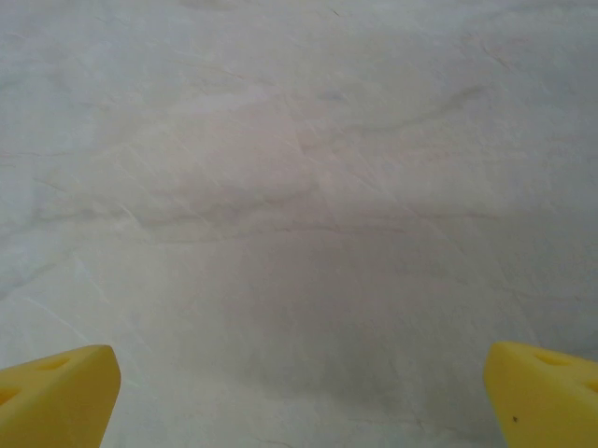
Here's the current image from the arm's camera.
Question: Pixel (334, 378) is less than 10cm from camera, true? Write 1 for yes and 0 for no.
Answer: 0

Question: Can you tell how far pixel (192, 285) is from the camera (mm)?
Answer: 169

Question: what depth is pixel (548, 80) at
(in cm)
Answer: 17.7

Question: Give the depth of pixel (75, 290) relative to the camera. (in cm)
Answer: 17.8

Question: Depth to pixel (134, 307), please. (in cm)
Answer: 17.0

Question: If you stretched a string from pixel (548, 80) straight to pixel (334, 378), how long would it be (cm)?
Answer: 17.4

